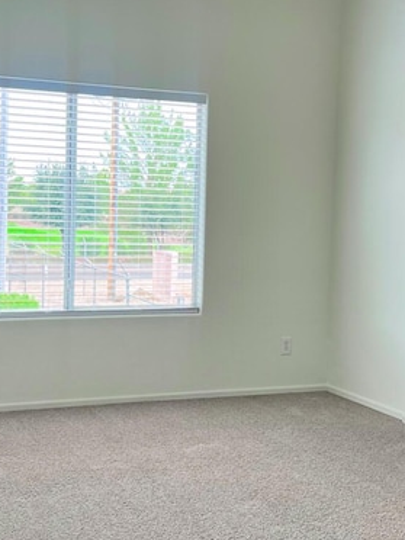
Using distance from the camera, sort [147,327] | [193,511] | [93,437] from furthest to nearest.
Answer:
1. [147,327]
2. [93,437]
3. [193,511]

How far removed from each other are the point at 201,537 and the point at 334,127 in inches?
140

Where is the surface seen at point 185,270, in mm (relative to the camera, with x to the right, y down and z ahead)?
(-121, 4, 5963)

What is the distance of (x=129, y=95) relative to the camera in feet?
18.7

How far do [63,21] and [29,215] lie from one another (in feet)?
4.14

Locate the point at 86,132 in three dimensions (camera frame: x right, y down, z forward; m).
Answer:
(-0.76, -0.90, 5.61)

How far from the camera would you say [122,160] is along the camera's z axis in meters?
5.73

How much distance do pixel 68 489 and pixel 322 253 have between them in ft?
9.56

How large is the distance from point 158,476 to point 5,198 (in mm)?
2168

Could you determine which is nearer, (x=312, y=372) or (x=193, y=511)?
(x=193, y=511)

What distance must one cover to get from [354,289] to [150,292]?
144 cm

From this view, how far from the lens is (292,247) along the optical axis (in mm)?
6141

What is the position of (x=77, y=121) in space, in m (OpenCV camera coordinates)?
(-0.82, -0.98, 5.59)

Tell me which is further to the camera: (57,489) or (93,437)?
(93,437)

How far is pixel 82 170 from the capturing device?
5626 mm

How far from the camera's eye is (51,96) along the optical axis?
5.50 meters

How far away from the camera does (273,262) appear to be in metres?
6.10

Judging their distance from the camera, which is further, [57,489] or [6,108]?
[6,108]

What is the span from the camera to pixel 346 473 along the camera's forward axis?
437 centimetres

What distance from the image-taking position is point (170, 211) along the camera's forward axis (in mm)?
5881

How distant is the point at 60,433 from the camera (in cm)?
498

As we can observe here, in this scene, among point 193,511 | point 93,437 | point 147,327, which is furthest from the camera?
point 147,327

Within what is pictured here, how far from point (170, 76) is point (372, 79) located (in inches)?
54.4
